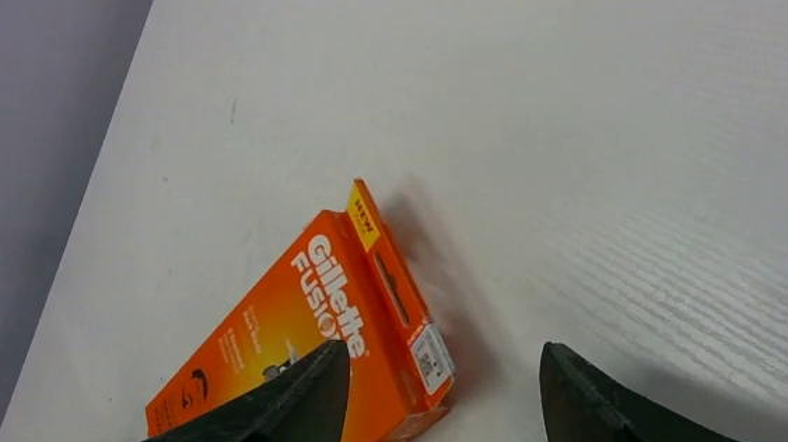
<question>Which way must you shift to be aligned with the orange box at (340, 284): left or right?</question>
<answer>Left.</answer>
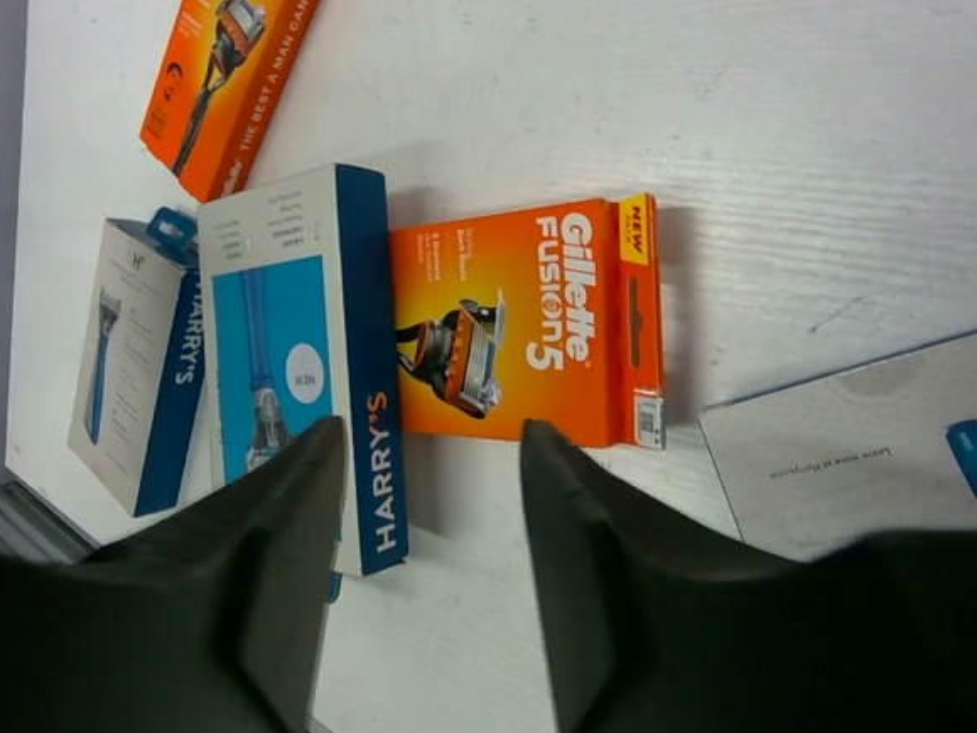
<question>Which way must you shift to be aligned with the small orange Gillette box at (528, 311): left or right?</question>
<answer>Right.</answer>
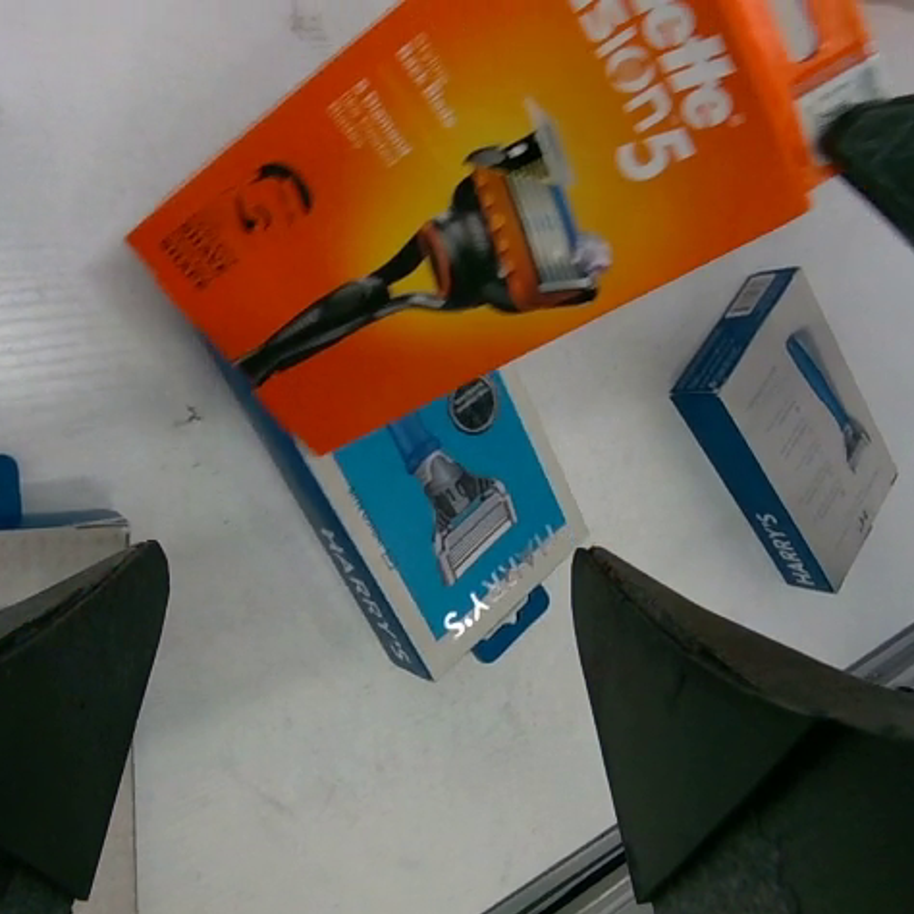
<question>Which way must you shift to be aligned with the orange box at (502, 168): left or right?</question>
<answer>Right.</answer>
